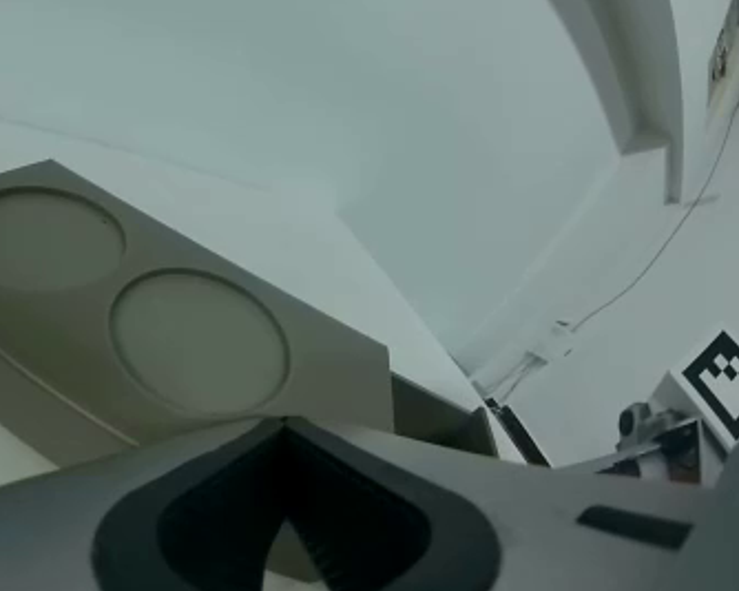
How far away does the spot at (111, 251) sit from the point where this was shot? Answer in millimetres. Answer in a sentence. The range from the camera to the spot at (111, 251) is 118 mm.
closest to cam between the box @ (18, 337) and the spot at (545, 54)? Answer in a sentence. Between the box @ (18, 337) and the spot at (545, 54), the one that comes first in depth is the box @ (18, 337).
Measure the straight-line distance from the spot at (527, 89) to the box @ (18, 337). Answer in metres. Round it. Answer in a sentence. Between the spot at (527, 89) and the box @ (18, 337), the distance is 0.82 m.
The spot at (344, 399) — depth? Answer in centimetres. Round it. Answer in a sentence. The camera is separated from the spot at (344, 399) by 15 cm.
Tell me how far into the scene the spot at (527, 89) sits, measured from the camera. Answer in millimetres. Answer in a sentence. The distance from the camera to the spot at (527, 89) is 612 mm.
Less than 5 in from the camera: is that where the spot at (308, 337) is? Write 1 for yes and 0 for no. 0
